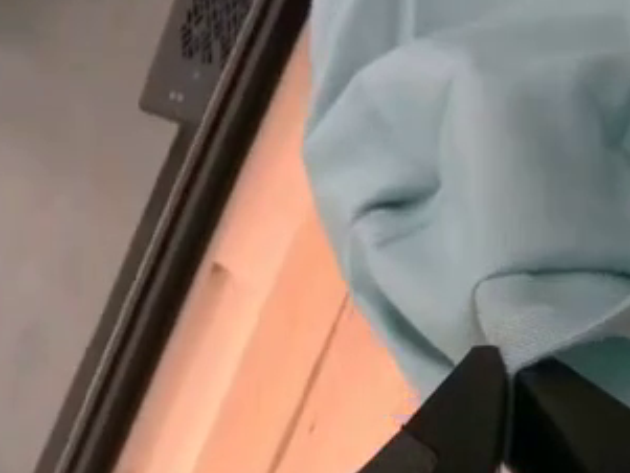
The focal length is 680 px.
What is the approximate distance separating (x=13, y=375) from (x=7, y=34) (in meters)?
0.952

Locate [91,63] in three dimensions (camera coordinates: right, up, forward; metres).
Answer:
(-0.551, 0.435, 1.863)

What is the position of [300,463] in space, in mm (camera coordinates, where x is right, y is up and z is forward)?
(-6, -113, 341)

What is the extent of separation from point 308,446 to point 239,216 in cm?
13.0

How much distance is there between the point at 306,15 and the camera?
37.7cm

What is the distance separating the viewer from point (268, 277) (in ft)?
1.214

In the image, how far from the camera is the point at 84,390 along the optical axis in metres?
1.701

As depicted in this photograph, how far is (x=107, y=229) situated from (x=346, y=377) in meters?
1.488

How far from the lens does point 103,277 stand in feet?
5.631

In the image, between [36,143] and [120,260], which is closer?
[120,260]

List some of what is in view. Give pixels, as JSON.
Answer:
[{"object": "teal cloth napkin", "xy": [585, 153]}]

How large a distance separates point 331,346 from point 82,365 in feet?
4.912

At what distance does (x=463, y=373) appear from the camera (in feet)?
0.296

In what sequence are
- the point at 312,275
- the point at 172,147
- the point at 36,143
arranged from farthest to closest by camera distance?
1. the point at 36,143
2. the point at 172,147
3. the point at 312,275

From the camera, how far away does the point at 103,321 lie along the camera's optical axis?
169.4 centimetres

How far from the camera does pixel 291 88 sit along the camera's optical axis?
0.380m

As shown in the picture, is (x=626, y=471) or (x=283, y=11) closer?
(x=626, y=471)

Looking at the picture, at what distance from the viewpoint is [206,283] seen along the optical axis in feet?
1.300
